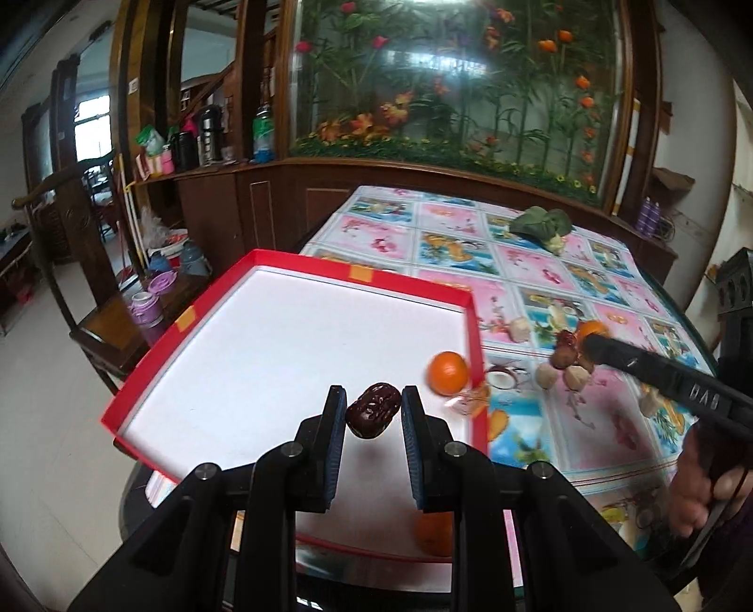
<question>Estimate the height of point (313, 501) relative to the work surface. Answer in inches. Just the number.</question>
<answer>4.6</answer>
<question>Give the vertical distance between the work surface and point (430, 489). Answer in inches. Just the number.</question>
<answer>4.7</answer>
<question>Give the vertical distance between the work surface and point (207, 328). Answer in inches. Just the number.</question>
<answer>0.6</answer>
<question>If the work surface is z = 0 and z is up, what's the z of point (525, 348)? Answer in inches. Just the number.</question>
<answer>0.0</answer>
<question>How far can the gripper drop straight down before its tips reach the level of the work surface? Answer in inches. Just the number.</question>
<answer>3.3</answer>
